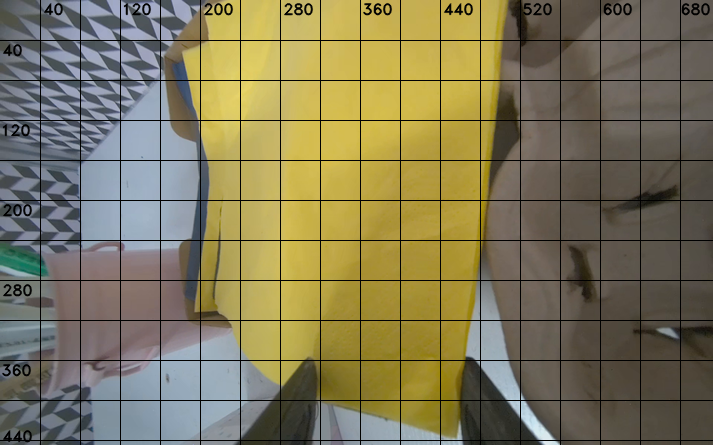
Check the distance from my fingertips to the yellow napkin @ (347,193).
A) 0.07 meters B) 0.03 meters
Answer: A)
